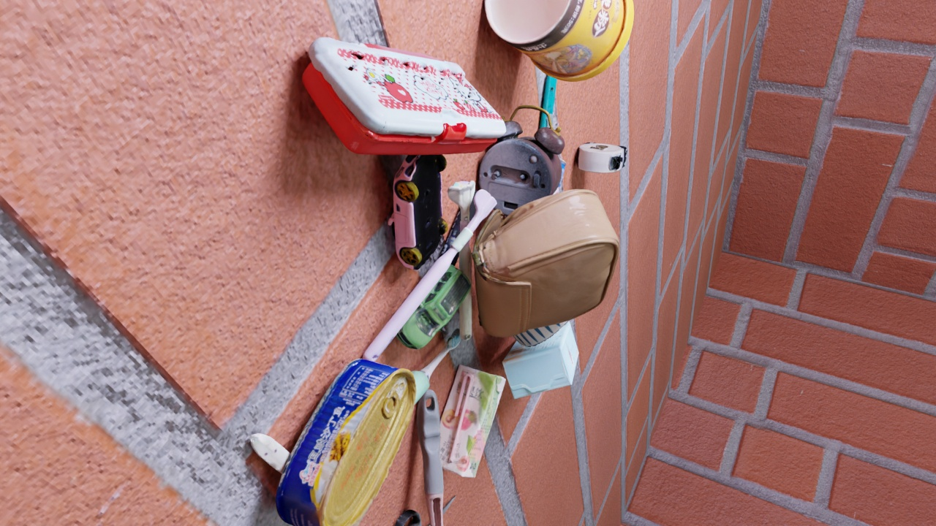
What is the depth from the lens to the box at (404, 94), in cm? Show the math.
Edge pixels: (306, 89), (505, 123)
True span across the view: about 15.4 cm
Apparent span = sqrt((505 - 306)^2 + (123 - 89)^2) = 202 px
Focal length: about 670 px
Depth = focal length * true span / apparent span = 670 * 15.4 / 202 = 51.1 cm
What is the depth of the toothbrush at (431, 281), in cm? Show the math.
Edge pixels: (489, 193), (365, 359)
True span across the view: about 18.9 cm
Apparent span = sqrt((489 - 365)^2 + (359 - 193)^2) = 207 px
Depth = focal length * true span / apparent span = 670 * 18.9 / 207 = 61.2 cm
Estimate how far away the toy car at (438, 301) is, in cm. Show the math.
Edge pixels: (463, 275), (407, 347)
True span across the view: about 8.7 cm
Apparent span = sqrt((463 - 407)^2 + (347 - 275)^2) = 91 px
Depth = focal length * true span / apparent span = 670 * 8.7 / 91 = 64.1 cm
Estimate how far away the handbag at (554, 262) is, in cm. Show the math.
Edge pixels: (545, 196), (545, 326)
True span across the view: about 13.5 cm
Apparent span = 326 - 196 = 130 px
Depth = focal length * true span / apparent span = 670 * 13.5 / 130 = 69.6 cm
